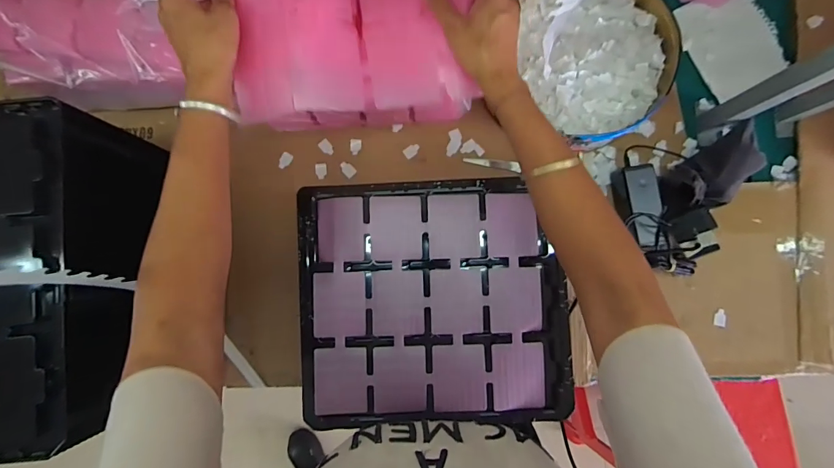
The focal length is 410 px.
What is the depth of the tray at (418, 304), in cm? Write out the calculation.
Edges: (300, 304), (568, 304)
Actual size ~ 37.6 cm
Size in pixels = 568 - 300 = 268 px
Distance from the camera = focal length * actual size / size in pixels = 410 * 37.6 / 268 = 57.5 cm
